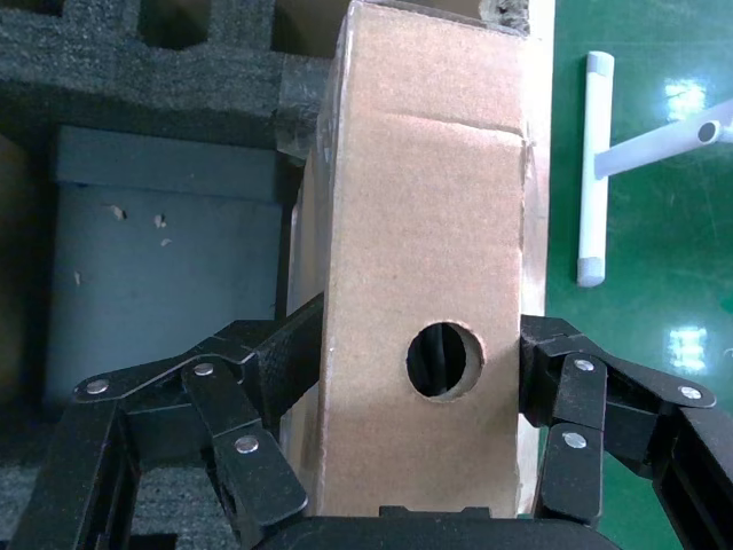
Q1. Determine whether point <719, 280> or point <198, 267> is closer to the camera. Use a full sentence.
A1. In this photo, of point <719, 280> and point <198, 267>, the one closer to the camera is point <198, 267>.

Q2. Determine whether point <113, 273> or point <172, 494> is closer to the camera. Use a full sentence.
A2. In this photo, of point <113, 273> and point <172, 494>, the one closer to the camera is point <172, 494>.

Q3. Determine whether point <612, 340> or point <692, 132> is closer to the camera. Use a full sentence.
A3. In this photo, of point <612, 340> and point <692, 132>, the one closer to the camera is point <692, 132>.

Q4. What's the straight distance from point <692, 132> over to point <198, 267>? Use a full sentence.
A4. Going straight from point <692, 132> to point <198, 267> covers 785 mm.

Q5. From the camera, how far is point <569, 191>? Use a full sentence.
A5. The distance from the camera to point <569, 191> comes out to 1197 mm.

Q6. Give an estimate of the distance between point <719, 280> and point <172, 494>. Use a full sentence.
A6. Between point <719, 280> and point <172, 494>, the distance is 1472 mm.

Q7. Estimate the real-world distance between point <113, 273> and point <612, 340>. Use a full sentence.
A7. The Euclidean distance from point <113, 273> to point <612, 340> measures 1189 mm.

